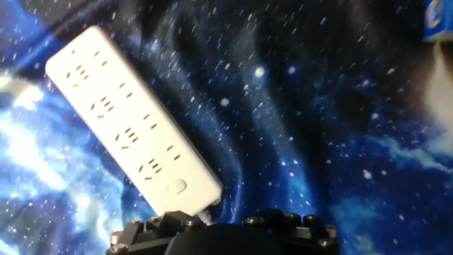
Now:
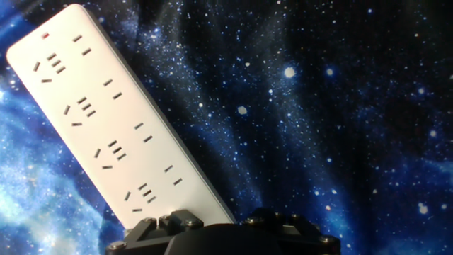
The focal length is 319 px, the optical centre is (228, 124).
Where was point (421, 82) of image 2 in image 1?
[366, 75]
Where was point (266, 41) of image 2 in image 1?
[241, 47]
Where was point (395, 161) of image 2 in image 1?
[344, 138]
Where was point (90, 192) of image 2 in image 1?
[113, 166]
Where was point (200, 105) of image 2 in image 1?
[192, 98]
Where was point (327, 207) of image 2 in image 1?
[291, 173]
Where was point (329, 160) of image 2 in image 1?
[291, 139]
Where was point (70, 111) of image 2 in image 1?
[95, 107]
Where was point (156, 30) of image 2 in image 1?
[155, 42]
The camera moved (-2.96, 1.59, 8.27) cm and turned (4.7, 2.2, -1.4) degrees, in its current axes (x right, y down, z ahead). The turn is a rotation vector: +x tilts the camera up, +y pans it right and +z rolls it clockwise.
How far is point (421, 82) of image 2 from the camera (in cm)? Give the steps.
In image 1: (366, 75)
Lens distortion: small
Corrected for the turn = (366, 75) rotated by (-4.7, -2.2, 1.4) degrees = (351, 105)
Shift in x = 351 − 421 = -70 px
Pixels from centre = 351 − 228 = 123 px
Depth = (focal length × move right − pixels from centre × move ahead) / shift = (319 × (-2.96) − 123 × 8.27) / (-70) = (-944.24 − 1017.21) / (-70) = -1961.45 / (-70) = 28.0 cm
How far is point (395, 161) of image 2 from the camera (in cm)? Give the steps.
In image 1: (344, 138)
Lens distortion: small
Corrected for the turn = (344, 138) rotated by (-4.7, -2.2, 1.4) degrees = (330, 167)
Shift in x = 330 − 395 = -65 px
Pixels from centre = 330 − 228 = 102 px
Depth = (focal length × move right − pixels from centre × move ahead) / shift = (319 × (-2.96) − 102 × 8.27) / (-65) = (-944.24 − 843.54) / (-65) = -1787.78 / (-65) = 27.5 cm
